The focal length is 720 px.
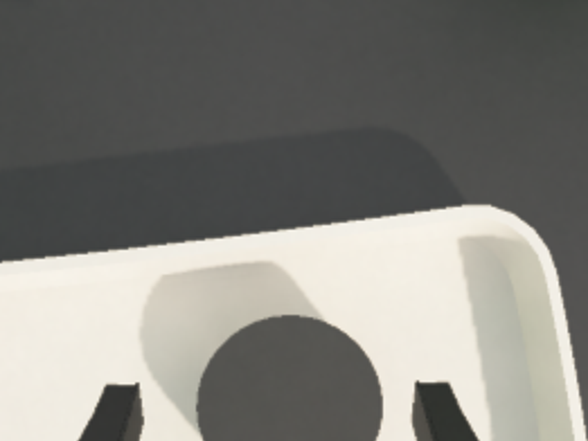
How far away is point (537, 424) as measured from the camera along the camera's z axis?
0.230 m

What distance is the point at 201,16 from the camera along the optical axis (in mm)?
260

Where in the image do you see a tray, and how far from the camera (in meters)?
[154,318], 0.229 meters

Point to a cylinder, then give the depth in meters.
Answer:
[289,406], 0.205 meters

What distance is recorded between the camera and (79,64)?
252mm

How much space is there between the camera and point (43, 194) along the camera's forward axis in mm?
239

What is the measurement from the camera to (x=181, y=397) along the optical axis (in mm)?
224

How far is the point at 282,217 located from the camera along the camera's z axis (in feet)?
0.800
